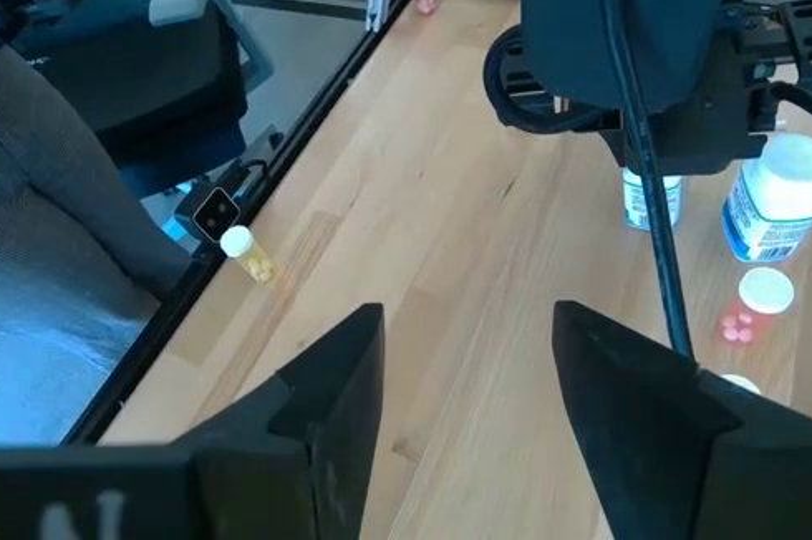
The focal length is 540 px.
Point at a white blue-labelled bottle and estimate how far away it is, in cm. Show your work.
Location: (776, 206)
Endpoints: (750, 261), (805, 136)
Span in the image = √((805 - 750)² + (261 - 136)²) = 137 px
True span ≈ 8.8 cm
Distance = focal length × true span / span in the image = 540 × 8.8 / 137 = 34.7 cm
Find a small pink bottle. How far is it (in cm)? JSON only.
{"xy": [764, 298], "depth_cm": 30.0}
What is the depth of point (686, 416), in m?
0.064
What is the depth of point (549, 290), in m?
0.395
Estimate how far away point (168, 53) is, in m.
1.053
